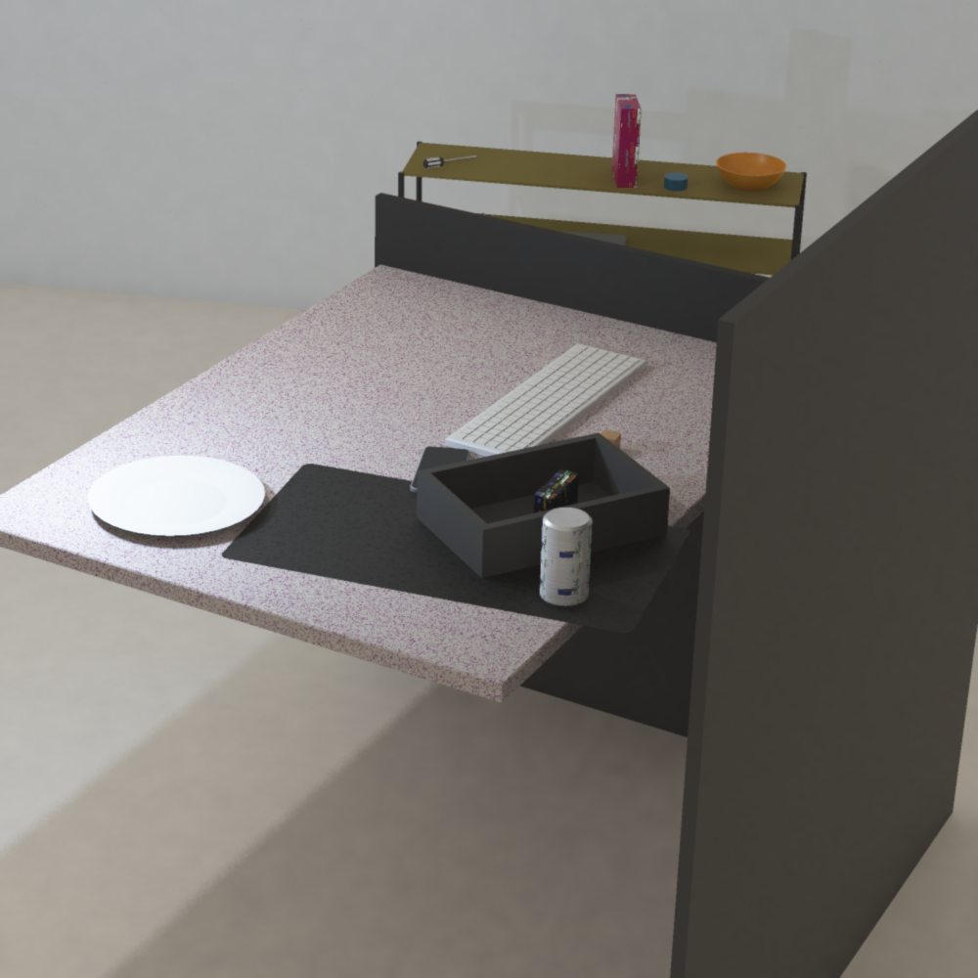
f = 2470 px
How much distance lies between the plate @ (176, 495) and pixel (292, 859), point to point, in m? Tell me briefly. Straight line: 0.83 meters.
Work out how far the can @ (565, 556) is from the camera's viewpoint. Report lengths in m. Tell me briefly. Somewhere near 3.29 meters.
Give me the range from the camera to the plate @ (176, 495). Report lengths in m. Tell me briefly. It's roughly 3.59 meters from the lens.
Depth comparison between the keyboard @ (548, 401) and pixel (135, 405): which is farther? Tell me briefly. The more distant is pixel (135, 405).
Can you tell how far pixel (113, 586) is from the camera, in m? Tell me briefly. That's 4.95 meters.
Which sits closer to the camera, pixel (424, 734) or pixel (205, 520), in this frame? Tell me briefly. That would be pixel (205, 520).
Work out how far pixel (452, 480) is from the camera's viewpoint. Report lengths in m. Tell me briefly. 3.54 meters, roughly.
